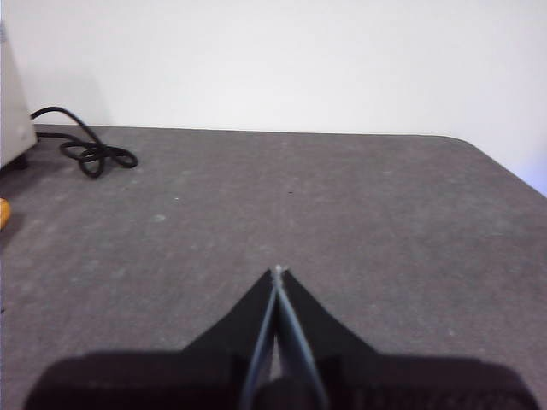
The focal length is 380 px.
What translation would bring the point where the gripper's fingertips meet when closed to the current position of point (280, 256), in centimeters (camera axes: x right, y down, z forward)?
(0.1, 2.9, 26.6)

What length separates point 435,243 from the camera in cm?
43.7

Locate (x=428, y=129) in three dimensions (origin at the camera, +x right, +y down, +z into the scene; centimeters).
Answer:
(29.8, -15.0, 77.8)

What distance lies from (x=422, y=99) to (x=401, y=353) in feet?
1.896

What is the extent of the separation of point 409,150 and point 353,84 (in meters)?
0.163

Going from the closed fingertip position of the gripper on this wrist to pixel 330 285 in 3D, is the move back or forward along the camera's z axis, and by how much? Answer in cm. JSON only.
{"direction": "forward", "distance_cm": 23.0}

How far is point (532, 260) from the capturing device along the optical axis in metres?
0.416

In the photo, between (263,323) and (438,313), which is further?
(438,313)

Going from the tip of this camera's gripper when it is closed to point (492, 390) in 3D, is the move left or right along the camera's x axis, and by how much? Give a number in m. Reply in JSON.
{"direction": "right", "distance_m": 0.029}

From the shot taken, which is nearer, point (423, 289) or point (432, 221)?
point (423, 289)

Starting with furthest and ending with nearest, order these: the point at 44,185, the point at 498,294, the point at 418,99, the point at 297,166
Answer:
the point at 418,99
the point at 297,166
the point at 44,185
the point at 498,294

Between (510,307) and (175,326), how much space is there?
29.4 cm

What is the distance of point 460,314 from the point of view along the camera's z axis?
1.106ft

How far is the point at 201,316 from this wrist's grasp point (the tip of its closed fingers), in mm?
210

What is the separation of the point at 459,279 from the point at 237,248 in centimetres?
22.5

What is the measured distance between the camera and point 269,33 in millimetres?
684

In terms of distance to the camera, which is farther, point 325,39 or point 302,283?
point 325,39

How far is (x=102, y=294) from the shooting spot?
1.114 ft

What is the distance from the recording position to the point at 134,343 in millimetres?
293

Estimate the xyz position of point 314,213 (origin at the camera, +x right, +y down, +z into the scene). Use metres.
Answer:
(0.043, 0.012, 0.486)

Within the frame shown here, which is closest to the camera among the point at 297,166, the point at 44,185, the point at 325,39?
the point at 44,185

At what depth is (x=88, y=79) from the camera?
0.718 meters

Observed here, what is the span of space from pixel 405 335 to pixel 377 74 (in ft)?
1.777

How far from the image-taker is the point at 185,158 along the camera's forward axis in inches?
24.74

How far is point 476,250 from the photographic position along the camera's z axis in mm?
428

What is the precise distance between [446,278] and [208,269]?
23.4 cm

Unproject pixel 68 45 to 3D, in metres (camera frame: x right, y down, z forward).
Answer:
(-0.375, -0.281, 0.686)
